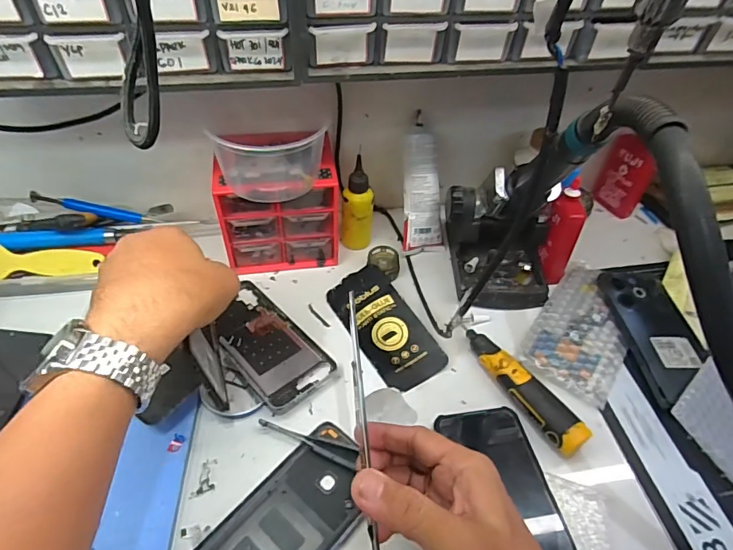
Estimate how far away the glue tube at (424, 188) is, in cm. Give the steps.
Edges: (421, 126), (423, 247)
True size parallel to the image plane ≈ 14.4 cm
Size in the image = √((423 - 421)² + (247 - 126)²) = 121 px
Focal length ≈ 470 px
Depth = focal length · true size / size in the image = 470 · 14.4 / 121 = 55.9 cm
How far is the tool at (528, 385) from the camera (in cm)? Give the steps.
Edges: (465, 331), (580, 447)
True size parallel to the image plane ≈ 15.6 cm
Size in the image = √((580 - 465)² + (447 - 331)²) = 163 px
Depth = focal length · true size / size in the image = 470 · 15.6 / 163 = 45.0 cm
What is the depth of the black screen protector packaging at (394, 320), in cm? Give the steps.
Edges: (345, 277), (425, 381)
True size parallel to the image plane ≈ 14.0 cm
Size in the image = √((425 - 345)² + (381 - 277)²) = 131 px
Depth = focal length · true size / size in the image = 470 · 14.0 / 131 = 50.2 cm
